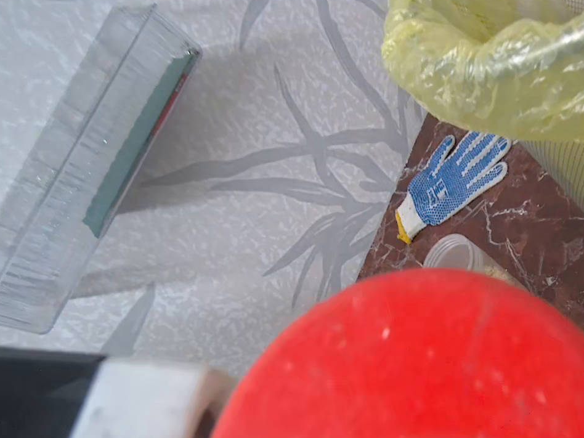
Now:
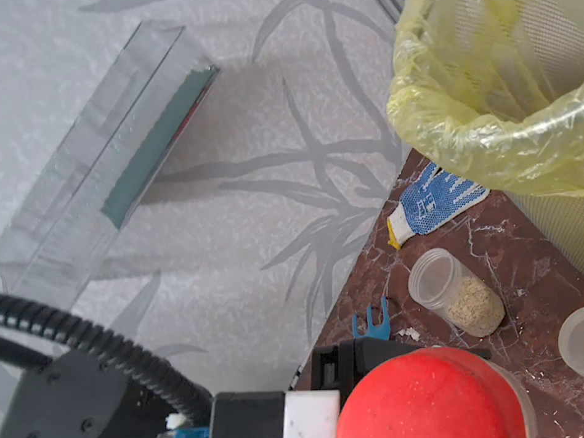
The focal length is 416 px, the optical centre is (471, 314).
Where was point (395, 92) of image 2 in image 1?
[392, 31]
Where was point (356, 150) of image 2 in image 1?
[359, 141]
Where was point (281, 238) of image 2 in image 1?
[283, 241]
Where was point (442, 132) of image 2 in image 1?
[454, 61]
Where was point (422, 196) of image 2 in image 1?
[432, 184]
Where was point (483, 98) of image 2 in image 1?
hidden
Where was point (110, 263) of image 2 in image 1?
[98, 278]
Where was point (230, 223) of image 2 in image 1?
[226, 227]
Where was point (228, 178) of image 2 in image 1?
[221, 178]
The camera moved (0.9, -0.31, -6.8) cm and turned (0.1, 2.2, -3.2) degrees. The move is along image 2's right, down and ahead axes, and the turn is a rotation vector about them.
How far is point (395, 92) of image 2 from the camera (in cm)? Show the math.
In image 1: (392, 31)
Lens distortion: small, but non-square pixels can throw off triangulation
Depth ≈ 31.2 cm
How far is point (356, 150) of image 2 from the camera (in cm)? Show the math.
In image 1: (359, 141)
Lens distortion: small, but non-square pixels can throw off triangulation
Depth ≈ 81.2 cm
